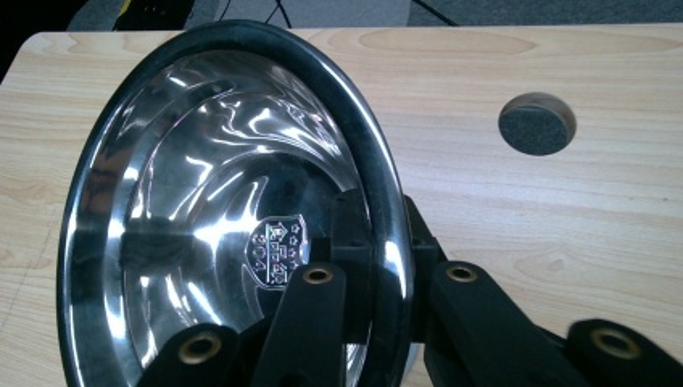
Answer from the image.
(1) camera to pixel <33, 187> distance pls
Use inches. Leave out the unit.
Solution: 13.2
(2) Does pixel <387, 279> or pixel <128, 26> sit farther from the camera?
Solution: pixel <128, 26>
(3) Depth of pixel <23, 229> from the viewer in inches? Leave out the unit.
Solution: 12.6
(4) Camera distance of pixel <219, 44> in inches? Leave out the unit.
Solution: 4.3
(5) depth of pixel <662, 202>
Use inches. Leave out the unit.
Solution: 8.3
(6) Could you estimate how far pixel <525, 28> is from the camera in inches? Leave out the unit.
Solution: 10.6
